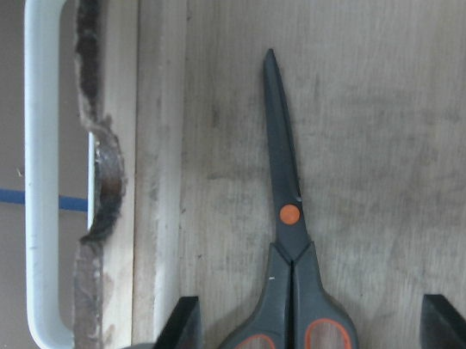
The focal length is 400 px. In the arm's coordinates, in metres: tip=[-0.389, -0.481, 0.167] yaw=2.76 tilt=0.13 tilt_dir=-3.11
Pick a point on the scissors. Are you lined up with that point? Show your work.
Scissors: at (294, 305)
Going straight down, the gripper lands at: (298, 271)
Gap right in the image ≈ -0.002 m
Gap up in the image ≈ -0.018 m
Image right, in the arm's axes = (cos(yaw), sin(yaw)) = (cos(2.76), sin(2.76)) = (-0.928, 0.372)
Image up, in the arm's axes = (-sin(yaw), cos(yaw)) = (-0.372, -0.928)
Move = gap right × image right + gap up × image up = -0.002 × (-0.928, 0.372) + (-0.018) × (-0.372, -0.928) = (0.009, 0.016) m
New position = tip + move = (-0.389, -0.481) + (0.009, 0.016) = (-0.380, -0.465) m
Distance to move = √(0.009² + 0.016²) = 0.018 m
Lined up (within 0.02 m)? 0.018 < 0.02, so yes
